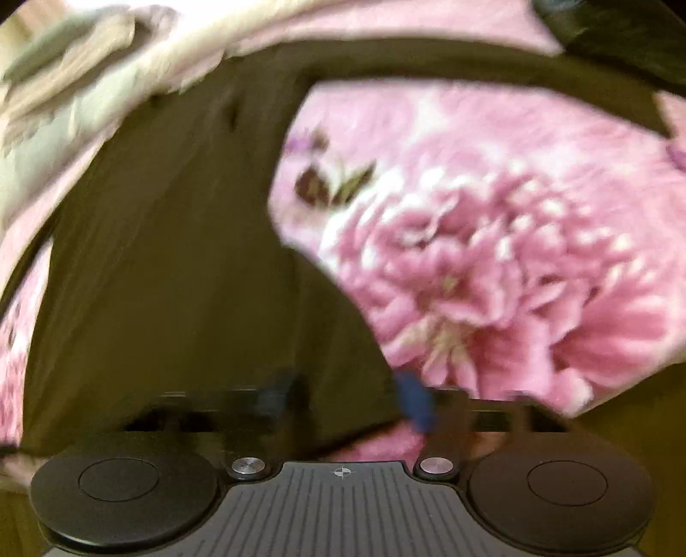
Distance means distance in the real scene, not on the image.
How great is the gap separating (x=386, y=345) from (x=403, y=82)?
0.273m

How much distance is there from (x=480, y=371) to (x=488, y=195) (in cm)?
11.9

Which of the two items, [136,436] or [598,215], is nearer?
[136,436]

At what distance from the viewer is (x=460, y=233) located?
18.3 centimetres

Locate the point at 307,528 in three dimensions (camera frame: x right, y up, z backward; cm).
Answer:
(-0.5, -3.8, -4.0)

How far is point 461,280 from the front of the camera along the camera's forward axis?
169 mm

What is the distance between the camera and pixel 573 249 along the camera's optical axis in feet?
0.508

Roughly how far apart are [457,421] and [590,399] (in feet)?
0.381

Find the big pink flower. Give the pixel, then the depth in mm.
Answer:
[492,277], 164 mm

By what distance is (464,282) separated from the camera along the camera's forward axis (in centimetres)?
16.8

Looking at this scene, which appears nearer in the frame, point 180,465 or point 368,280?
point 180,465

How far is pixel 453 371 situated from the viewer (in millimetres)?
150

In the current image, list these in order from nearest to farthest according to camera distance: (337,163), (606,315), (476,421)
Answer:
(476,421), (606,315), (337,163)

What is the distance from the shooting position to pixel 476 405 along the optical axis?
0.258 ft

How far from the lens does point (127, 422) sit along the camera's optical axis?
0.065 meters

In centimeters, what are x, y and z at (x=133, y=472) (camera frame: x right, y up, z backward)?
(-4.1, -3.6, -4.5)

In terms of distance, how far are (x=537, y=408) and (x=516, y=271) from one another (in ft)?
0.359

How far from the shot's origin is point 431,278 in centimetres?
17.6
